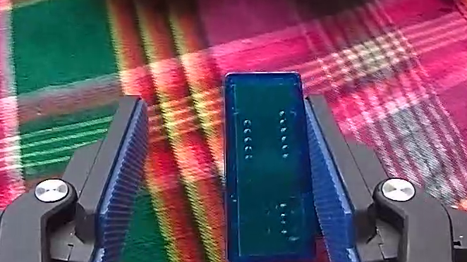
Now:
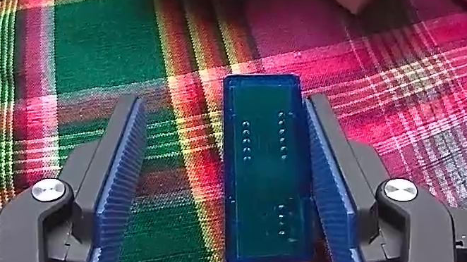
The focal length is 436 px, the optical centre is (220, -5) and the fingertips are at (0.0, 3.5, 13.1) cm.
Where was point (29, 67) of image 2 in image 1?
out of view
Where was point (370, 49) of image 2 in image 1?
[321, 31]
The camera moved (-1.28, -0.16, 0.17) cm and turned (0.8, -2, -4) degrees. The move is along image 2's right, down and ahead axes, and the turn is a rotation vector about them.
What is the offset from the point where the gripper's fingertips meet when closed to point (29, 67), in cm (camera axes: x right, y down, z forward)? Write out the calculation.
Same point in image 1: out of view, so can't triangulate
Depth by eye: about 13.8 cm
Right of the camera: about -6.5 cm
Down from the camera: about 2.5 cm
From the fingertips = (right, down, depth) - fingertips = (-6.5, 2.5, 13.8) - (0.0, 3.5, 13.1) = (-6.5, -1.0, 0.7) cm
Would the fingertips close on that exact spot? no
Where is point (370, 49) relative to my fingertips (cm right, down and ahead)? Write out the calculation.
Same point in image 1: (321, 31)
Lens distortion: too large to triangulate
Depth by eye: about 14.4 cm
Right of the camera: about 5.2 cm
Down from the camera: about 1.9 cm
From the fingertips = (right, down, depth) - fingertips = (5.2, 1.9, 14.4) - (0.0, 3.5, 13.1) = (5.2, -1.6, 1.3) cm
Would the fingertips close on that exact spot? no
